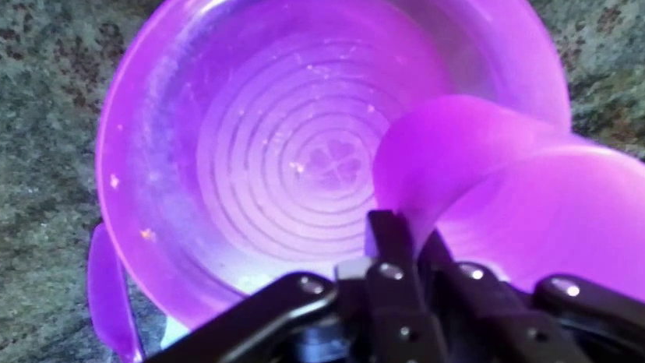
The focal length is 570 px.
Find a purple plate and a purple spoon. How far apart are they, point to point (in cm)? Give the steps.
Purple plate: at (273, 86), depth ≈ 22.5 cm
Purple spoon: at (110, 293), depth ≈ 31.2 cm
Offset across the image ≈ 13.3 cm
Depth offset = 31.2 - 22.5 = 8.7 cm
Total distance = √(offset across the image² + depth offset²) = √(13.3² + 8.7²) = 15.9 cm
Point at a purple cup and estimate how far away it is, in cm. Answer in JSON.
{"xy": [560, 217], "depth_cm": 18.5}
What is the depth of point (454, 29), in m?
0.214
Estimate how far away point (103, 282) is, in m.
0.308
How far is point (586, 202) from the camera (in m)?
0.176
